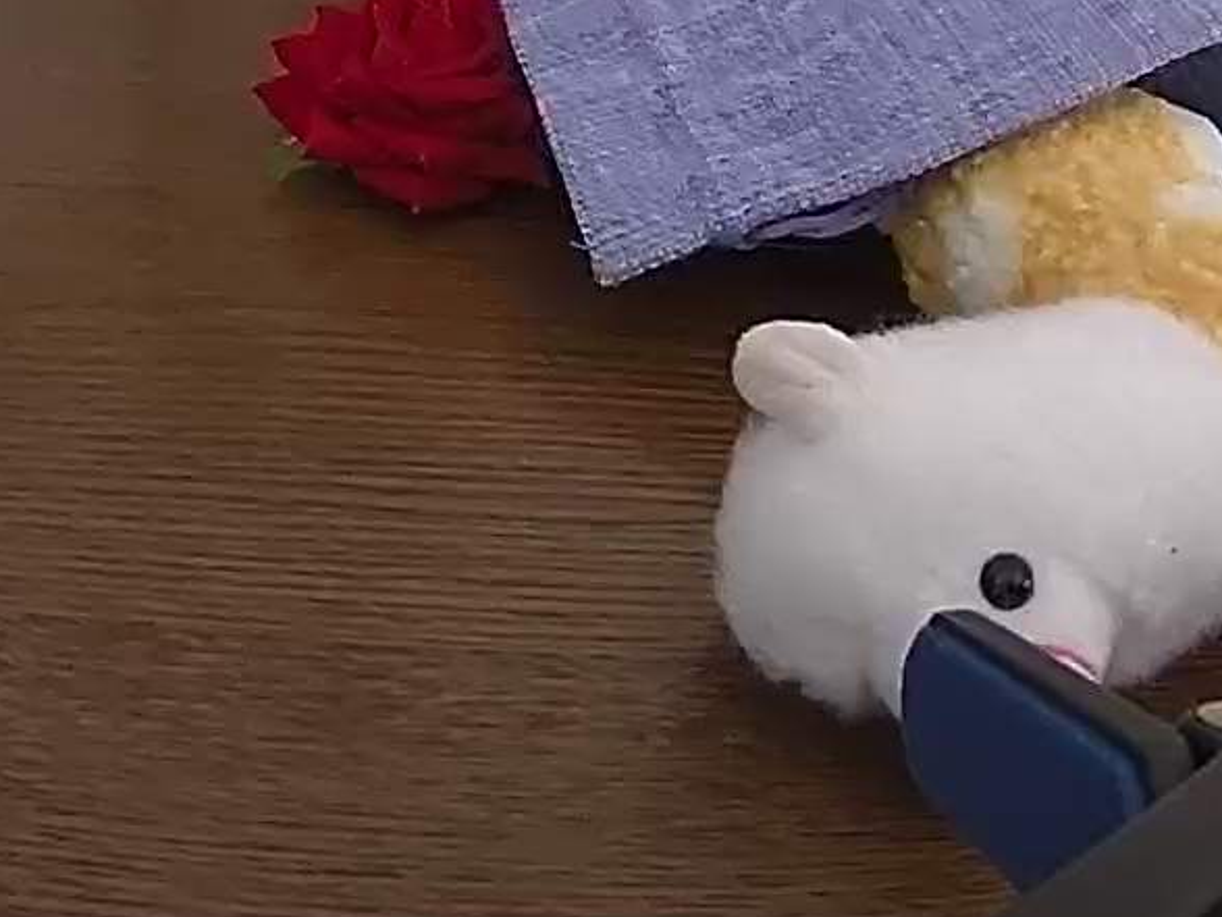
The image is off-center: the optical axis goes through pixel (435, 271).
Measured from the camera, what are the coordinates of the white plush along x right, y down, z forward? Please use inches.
(3.3, 1.0, 7.1)

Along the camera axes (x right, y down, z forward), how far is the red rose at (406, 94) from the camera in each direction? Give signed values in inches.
(0.0, -1.1, 11.6)

